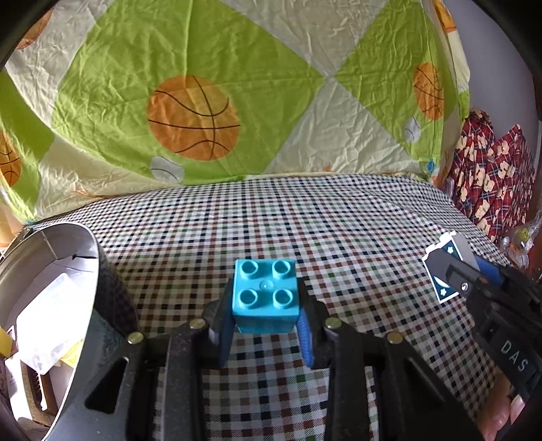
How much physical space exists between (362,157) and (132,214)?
0.473 metres

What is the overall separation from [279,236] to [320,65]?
1.019 ft

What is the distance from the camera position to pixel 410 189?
1.220 feet

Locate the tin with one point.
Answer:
(73, 234)

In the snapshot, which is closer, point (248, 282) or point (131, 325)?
point (248, 282)

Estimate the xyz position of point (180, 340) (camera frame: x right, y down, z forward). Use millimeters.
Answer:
(-31, 40, 65)

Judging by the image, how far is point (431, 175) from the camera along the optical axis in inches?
16.71

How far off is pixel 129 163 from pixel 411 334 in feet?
1.591

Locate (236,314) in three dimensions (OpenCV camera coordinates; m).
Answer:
(-0.013, 0.038, 0.089)

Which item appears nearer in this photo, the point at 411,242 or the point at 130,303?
the point at 130,303

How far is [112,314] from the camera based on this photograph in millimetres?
106

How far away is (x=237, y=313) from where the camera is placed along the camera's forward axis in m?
0.089

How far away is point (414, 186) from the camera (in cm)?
37.4

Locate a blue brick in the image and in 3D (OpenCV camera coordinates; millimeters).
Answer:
(265, 294), at (0, 29, 95)

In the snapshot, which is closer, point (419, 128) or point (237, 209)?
point (237, 209)

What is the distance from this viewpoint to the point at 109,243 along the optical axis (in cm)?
23.9

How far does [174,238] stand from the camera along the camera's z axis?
0.252 m

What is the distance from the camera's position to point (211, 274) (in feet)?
0.676

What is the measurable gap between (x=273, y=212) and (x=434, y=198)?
40.2cm
